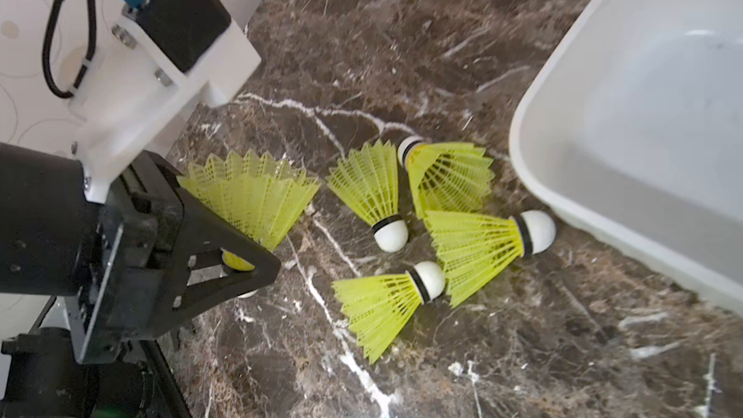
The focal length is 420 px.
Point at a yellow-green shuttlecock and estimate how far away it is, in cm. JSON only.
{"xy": [477, 242], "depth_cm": 26.9}
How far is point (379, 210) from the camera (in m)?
0.34
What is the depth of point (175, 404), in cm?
44.8
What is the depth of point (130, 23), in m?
0.16
